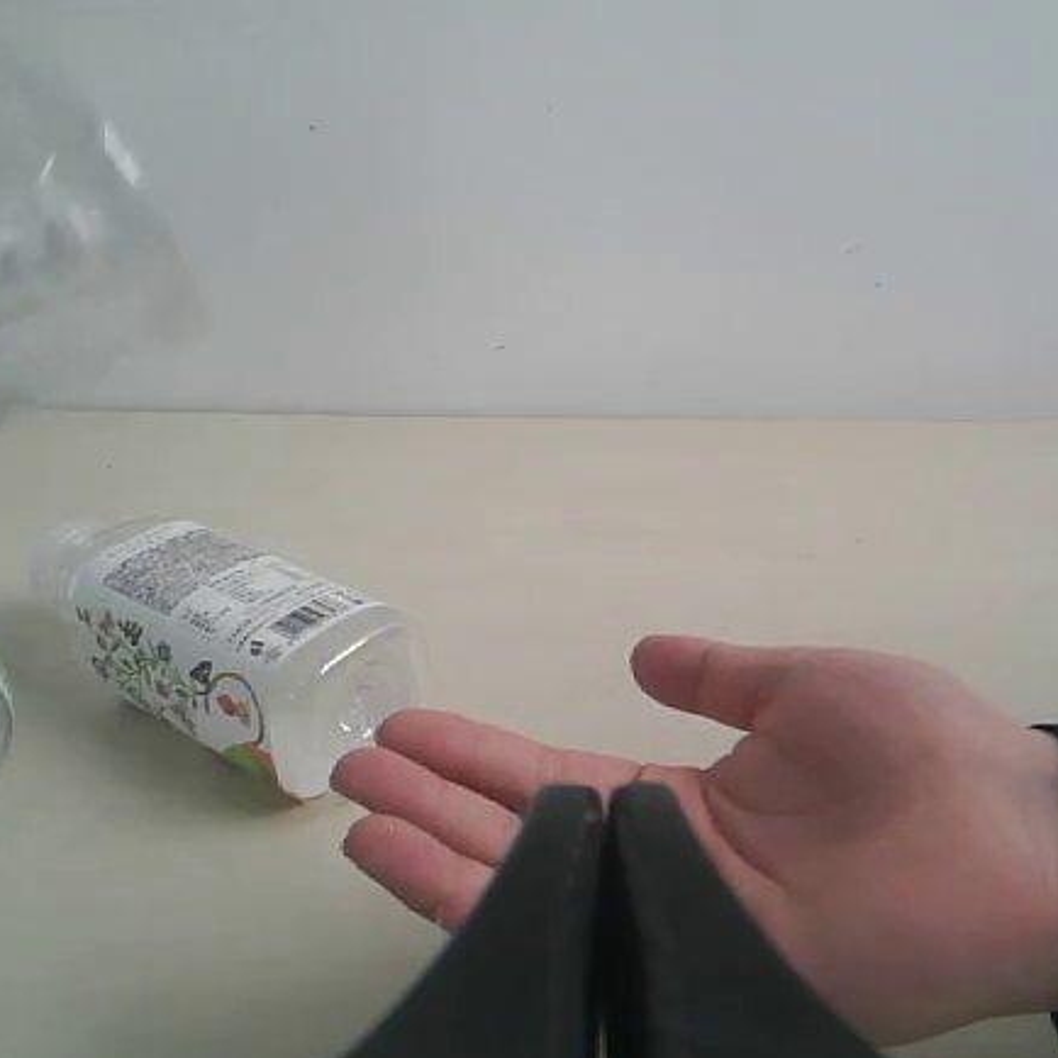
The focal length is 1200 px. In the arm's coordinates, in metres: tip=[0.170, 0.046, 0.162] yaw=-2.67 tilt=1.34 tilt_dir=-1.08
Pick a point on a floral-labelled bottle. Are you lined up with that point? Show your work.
Floral-labelled bottle: at (225, 644)
Where the gripper would land if lowered vertically: below the image
Error right in the image ≈ -0.123 m
Error up in the image ≈ 0.217 m
Image right, in the arm's axes = (cos(yaw), sin(yaw)) = (cos(-2.67), sin(-2.67)) = (-0.891, -0.454)
Image up, in the arm's axes = (-sin(yaw), cos(yaw)) = (0.454, -0.891)
Move = error right · image right + error up · image up = -0.123 · (-0.891, -0.454) + 0.217 · (0.454, -0.891) = (0.208, -0.138) m
Goal = tip + move = (0.170, 0.046) + (0.208, -0.138) = (0.378, -0.092) m
Distance to move = √(0.208² + (-0.138)²) = 0.250 m
Lined up (within 0.02 m)? 0.250 ≥ 0.02, so no
